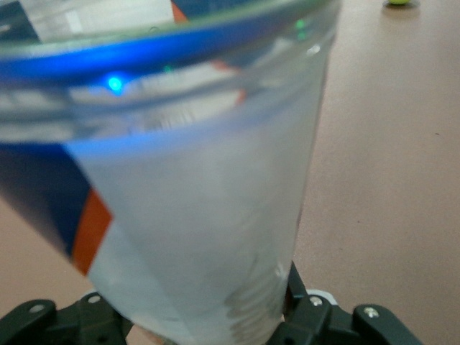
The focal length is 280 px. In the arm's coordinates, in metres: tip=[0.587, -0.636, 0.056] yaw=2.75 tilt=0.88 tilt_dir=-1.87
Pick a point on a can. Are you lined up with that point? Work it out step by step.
Can: at (200, 215)
Going straight down, the gripper lands at: (214, 280)
Offset right in the image ≈ 0.013 m (measured in the arm's xy plane; from this camera angle, the point appears left of the landing spot)
Offset up in the image ≈ -0.027 m (measured in the arm's xy plane; from this camera angle, the point appears above the landing spot)
Image right, in the arm's axes = (cos(yaw), sin(yaw)) = (cos(2.75), sin(2.75)) = (-0.924, 0.382)
Image up, in the arm's axes = (-sin(yaw), cos(yaw)) = (-0.382, -0.924)
Move = offset right * image right + offset up * image up = 0.013 * (-0.924, 0.382) + (-0.027) * (-0.382, -0.924) = (-0.002, 0.030) m
New position = tip + move = (0.587, -0.636) + (-0.002, 0.030) = (0.585, -0.606) m
Distance to move = sqrt((-0.002)^2 + 0.030^2) = 0.030 m
Lined up (within 0.02 m)? 0.030 >= 0.02, so no
